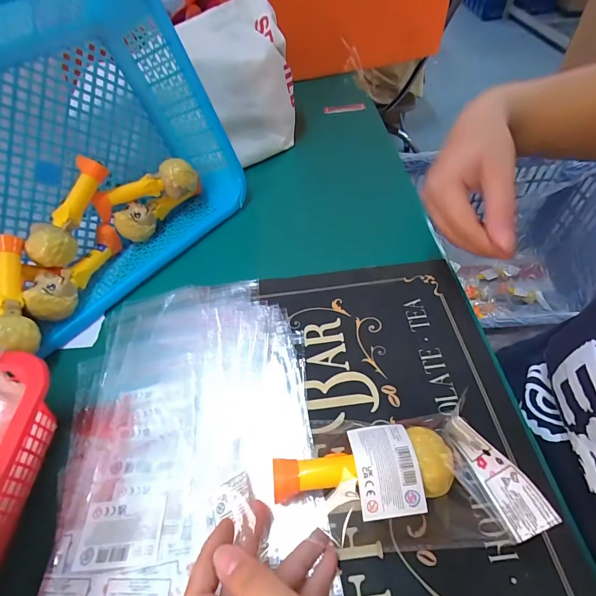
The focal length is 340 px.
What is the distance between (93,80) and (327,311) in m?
0.36

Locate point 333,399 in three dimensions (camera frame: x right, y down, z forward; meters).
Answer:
(0.031, 0.087, 0.290)

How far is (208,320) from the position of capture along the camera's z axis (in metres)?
0.34

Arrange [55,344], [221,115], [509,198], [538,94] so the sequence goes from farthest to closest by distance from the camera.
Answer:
[221,115], [55,344], [538,94], [509,198]

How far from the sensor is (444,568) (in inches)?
8.53

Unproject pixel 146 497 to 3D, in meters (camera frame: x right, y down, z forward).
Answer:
(-0.111, 0.147, 0.255)

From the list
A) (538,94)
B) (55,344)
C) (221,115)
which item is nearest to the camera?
(538,94)

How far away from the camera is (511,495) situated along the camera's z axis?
0.678 feet

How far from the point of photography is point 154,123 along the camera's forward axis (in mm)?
433

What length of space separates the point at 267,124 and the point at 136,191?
21.6 cm

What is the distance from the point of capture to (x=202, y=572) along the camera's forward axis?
0.621 feet

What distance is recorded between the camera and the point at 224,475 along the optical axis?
10.24 inches

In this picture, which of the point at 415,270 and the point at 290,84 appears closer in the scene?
the point at 415,270

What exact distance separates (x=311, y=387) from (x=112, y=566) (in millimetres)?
182

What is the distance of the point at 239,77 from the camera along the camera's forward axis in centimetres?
45.5

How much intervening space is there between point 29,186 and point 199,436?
31.9cm

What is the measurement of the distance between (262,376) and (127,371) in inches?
5.14

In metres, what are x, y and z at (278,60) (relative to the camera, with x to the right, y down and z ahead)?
(-0.026, -0.335, 0.475)

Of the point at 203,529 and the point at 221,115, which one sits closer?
the point at 203,529

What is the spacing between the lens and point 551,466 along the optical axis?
265 millimetres

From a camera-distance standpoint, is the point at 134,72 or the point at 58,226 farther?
the point at 134,72

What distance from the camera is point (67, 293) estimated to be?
0.35m

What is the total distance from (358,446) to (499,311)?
3.445 ft
